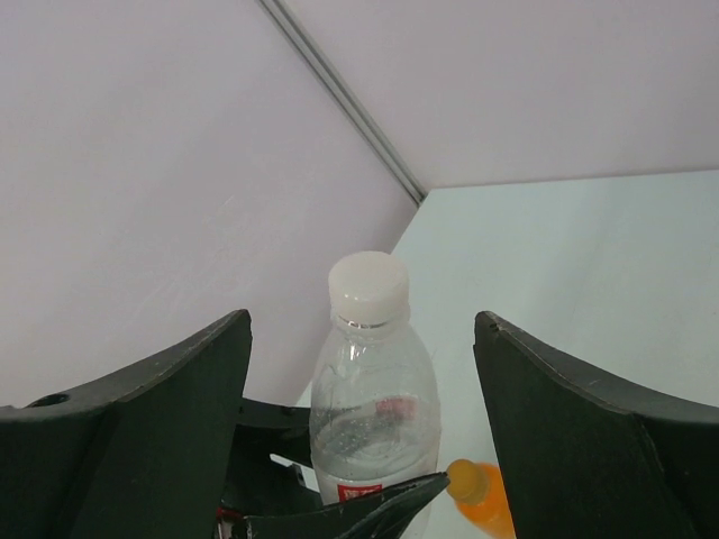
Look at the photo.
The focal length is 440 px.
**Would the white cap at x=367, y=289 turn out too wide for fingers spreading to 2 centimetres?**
yes

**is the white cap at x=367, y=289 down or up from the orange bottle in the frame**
up

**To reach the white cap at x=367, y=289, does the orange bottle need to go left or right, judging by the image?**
left

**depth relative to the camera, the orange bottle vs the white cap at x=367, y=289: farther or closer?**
farther

